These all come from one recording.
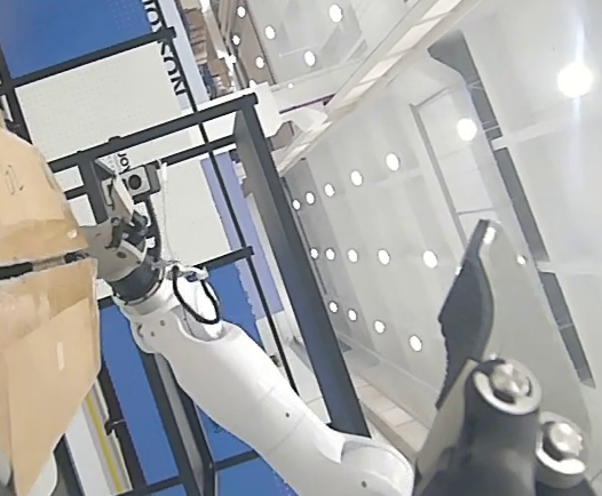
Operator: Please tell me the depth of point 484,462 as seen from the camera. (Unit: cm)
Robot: About 8 cm.
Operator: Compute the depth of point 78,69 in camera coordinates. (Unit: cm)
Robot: Its depth is about 301 cm.
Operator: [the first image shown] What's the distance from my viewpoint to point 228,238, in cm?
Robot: I'd say 320 cm.
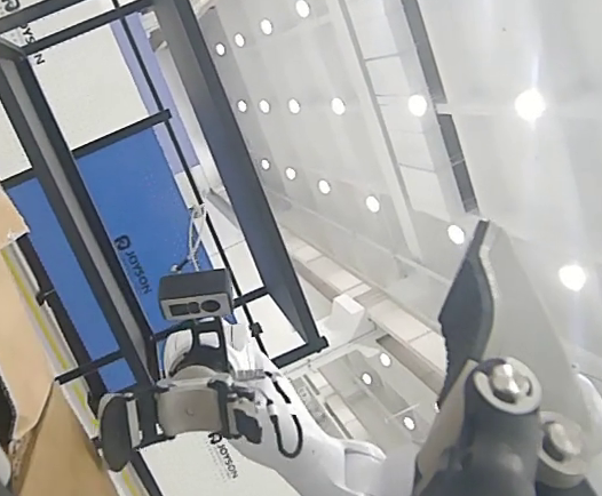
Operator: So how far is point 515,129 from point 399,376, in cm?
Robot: About 323 cm.
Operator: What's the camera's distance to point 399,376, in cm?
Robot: Approximately 709 cm.
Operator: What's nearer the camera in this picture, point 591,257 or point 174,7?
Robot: Looks like point 174,7.
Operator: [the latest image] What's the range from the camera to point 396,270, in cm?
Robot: Approximately 753 cm.
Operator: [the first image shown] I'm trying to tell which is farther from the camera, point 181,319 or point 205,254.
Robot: My answer is point 205,254.
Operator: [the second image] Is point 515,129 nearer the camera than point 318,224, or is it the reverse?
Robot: Point 515,129 is closer to the camera.
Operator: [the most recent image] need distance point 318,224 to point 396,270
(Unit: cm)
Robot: They're about 117 cm apart.
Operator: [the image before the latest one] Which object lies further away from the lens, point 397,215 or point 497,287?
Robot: Point 397,215 lies farther out.
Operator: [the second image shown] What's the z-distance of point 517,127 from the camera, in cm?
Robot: 555 cm, roughly.
